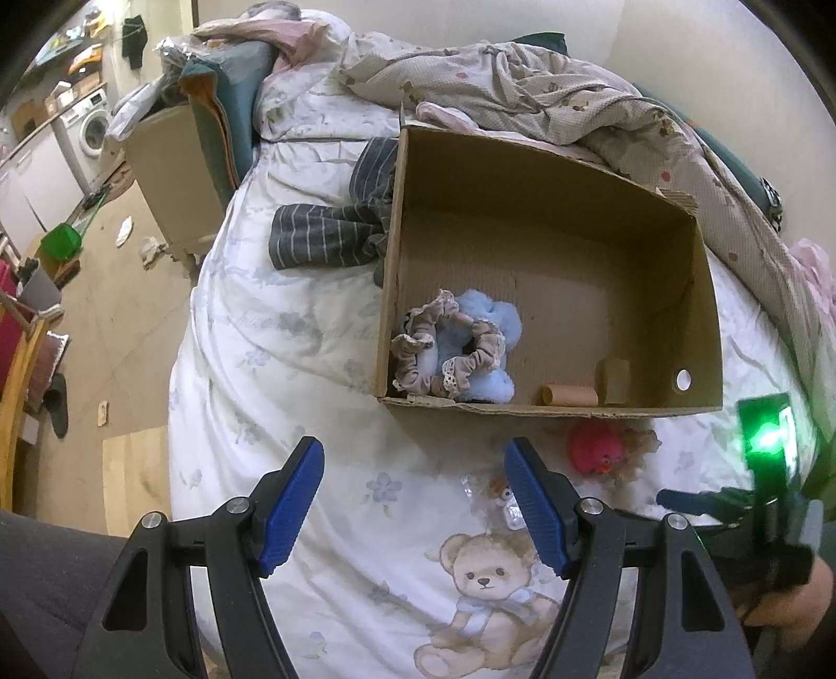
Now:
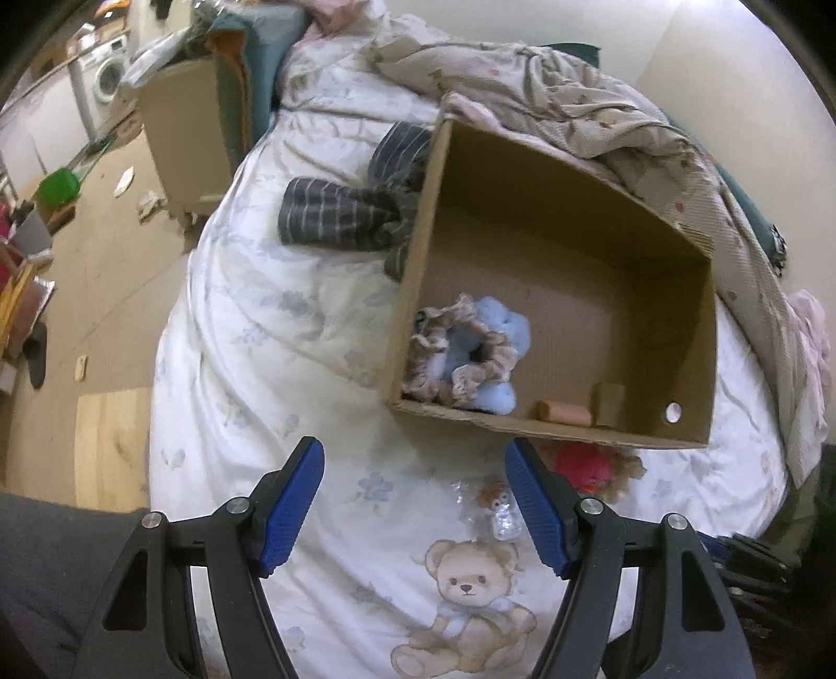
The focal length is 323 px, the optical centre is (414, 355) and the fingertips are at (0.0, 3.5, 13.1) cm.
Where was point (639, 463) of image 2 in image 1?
[653, 436]
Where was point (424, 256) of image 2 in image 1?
[394, 258]
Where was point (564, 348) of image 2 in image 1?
[560, 330]
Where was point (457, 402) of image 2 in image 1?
[451, 394]
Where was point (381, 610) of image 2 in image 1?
[399, 610]
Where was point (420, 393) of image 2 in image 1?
[413, 389]
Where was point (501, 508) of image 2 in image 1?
[512, 497]
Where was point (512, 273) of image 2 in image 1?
[499, 265]
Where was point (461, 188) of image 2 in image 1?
[432, 190]
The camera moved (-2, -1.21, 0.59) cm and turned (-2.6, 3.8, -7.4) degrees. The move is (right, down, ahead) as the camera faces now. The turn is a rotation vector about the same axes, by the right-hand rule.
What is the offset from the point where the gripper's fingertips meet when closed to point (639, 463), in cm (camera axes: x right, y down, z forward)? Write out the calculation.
Match in image 1: (653, 436)
Lens distortion: too large to triangulate
Estimated depth ≈ 20.9 cm
Right of the camera ≈ 18.7 cm
Down from the camera ≈ 9.0 cm
From the fingertips = (right, down, depth) − fingertips = (18.7, 9.0, 20.9) − (0.0, 3.5, 13.1) = (18.7, 5.5, 7.8) cm
Between the fingers? no
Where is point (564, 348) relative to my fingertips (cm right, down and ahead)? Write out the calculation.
Match in image 1: (560, 330)
Lens distortion: small
Without the rotation = (560, 330) rotated by (2.6, -3.8, 7.4) degrees = (538, 333)
Shift in x = 538 − 564 = -26 px
Pixels from centre = 538 − 414 = 124 px
Depth = (focal length × move right − pixels from centre × move ahead) / shift = (323 × (-2) − 124 × 0.59) / (-26) = (-646 − 73.16) / (-26) = -719.16 / (-26) = 27.7 cm
Right of the camera ≈ 13.9 cm
Down from the camera ≈ -0.7 cm
From the fingertips = (right, down, depth) − fingertips = (13.9, -0.7, 27.7) − (0.0, 3.5, 13.1) = (13.9, -4.2, 14.6) cm
Between the fingers? no
